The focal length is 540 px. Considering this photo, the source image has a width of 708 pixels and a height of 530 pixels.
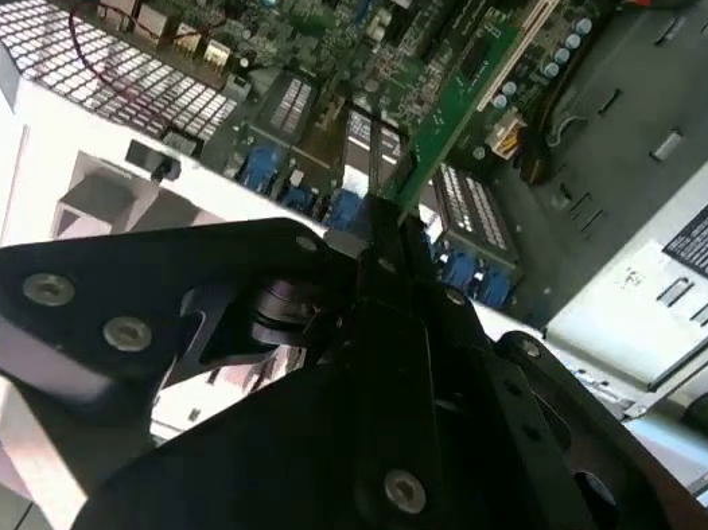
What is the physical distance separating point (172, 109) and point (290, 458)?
0.706 ft

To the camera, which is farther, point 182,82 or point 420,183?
point 182,82

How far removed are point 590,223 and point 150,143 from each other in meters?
0.19

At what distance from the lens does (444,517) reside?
65 millimetres

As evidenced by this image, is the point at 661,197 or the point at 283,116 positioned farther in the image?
the point at 283,116

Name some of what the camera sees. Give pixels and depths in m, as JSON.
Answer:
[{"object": "ram", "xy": [462, 94], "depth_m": 0.161}]

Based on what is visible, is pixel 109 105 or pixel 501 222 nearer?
pixel 109 105

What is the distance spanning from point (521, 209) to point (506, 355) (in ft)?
0.63

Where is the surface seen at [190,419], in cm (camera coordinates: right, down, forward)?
(-16.1, 15.2, 52.5)

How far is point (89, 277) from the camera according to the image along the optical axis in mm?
80

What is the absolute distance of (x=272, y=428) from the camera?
7.4 centimetres

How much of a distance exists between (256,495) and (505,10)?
302 mm

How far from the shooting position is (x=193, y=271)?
0.09 meters

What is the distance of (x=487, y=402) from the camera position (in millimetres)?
91

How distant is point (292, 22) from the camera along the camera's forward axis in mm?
304

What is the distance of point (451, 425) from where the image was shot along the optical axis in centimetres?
9.2

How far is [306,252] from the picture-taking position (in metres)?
0.12

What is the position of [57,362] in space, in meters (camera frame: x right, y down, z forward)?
(-0.038, 0.012, 0.067)
